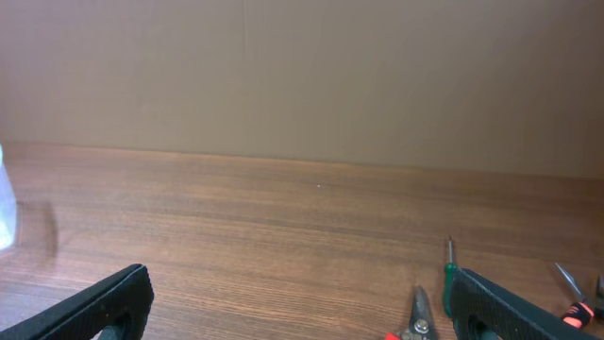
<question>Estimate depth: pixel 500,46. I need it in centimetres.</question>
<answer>It's about 50.5 centimetres away.</answer>
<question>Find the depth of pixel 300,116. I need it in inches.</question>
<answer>About 24.0 inches from the camera.</answer>
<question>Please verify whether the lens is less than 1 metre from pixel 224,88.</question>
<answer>yep</answer>
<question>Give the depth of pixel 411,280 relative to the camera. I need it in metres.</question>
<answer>Roughly 0.343 metres from the viewpoint.</answer>
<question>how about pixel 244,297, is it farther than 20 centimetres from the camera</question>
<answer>yep</answer>
